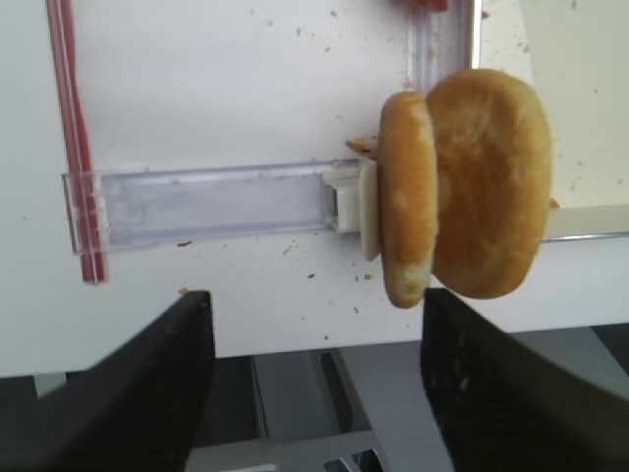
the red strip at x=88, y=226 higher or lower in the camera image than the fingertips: Higher
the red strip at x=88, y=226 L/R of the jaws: Left
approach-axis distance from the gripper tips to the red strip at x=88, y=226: 11.7 centimeters
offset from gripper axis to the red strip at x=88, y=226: 11.1 centimeters left, then 2.3 centimeters down
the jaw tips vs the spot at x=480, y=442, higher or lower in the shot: Higher
